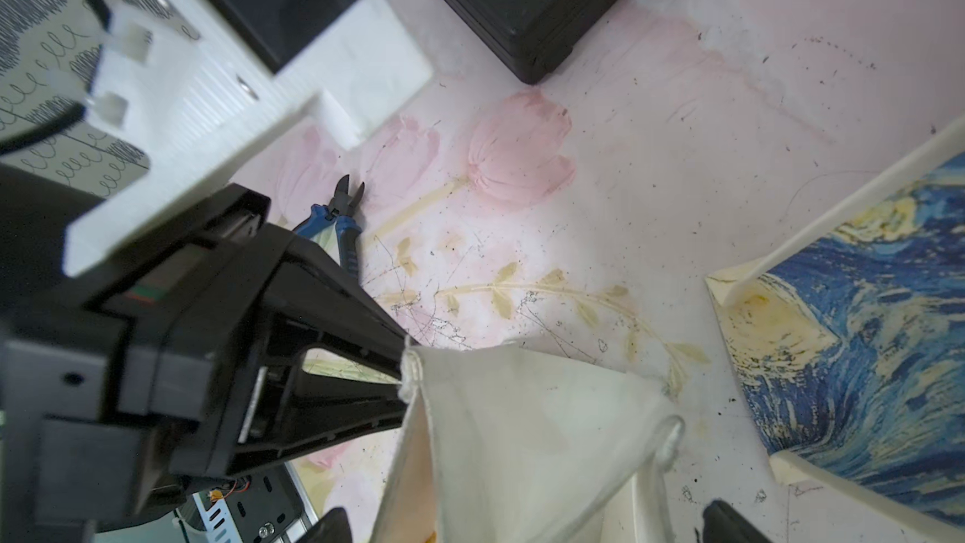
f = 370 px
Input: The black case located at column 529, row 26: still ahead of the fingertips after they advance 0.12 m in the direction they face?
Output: yes
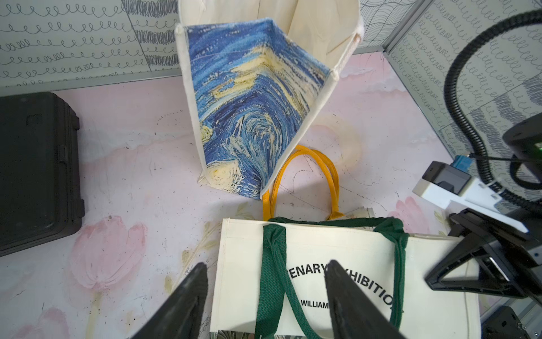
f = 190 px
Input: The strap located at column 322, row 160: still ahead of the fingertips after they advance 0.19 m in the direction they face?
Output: yes
